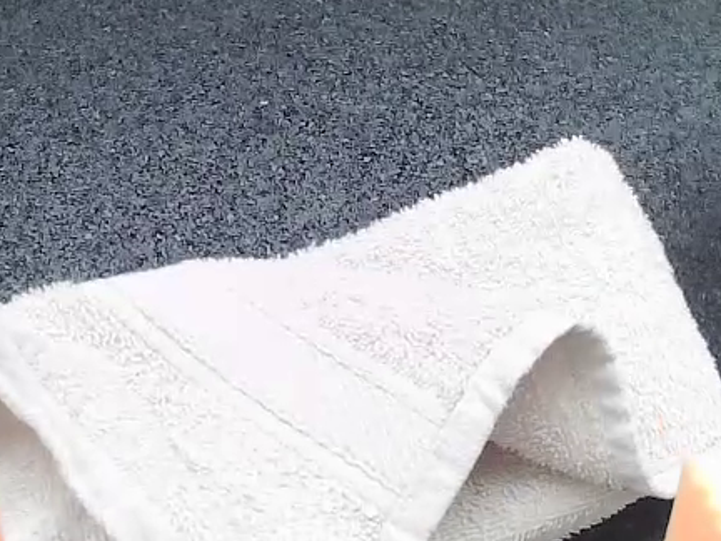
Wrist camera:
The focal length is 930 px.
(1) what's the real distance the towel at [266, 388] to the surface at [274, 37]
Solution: approx. 169mm
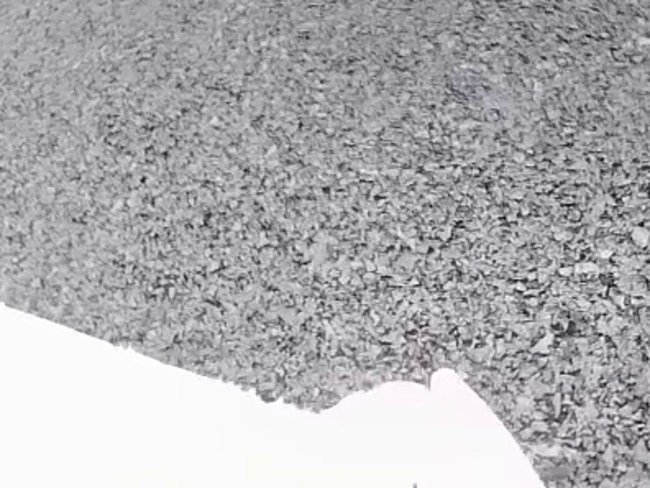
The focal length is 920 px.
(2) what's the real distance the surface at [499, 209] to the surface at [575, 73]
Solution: approx. 28mm
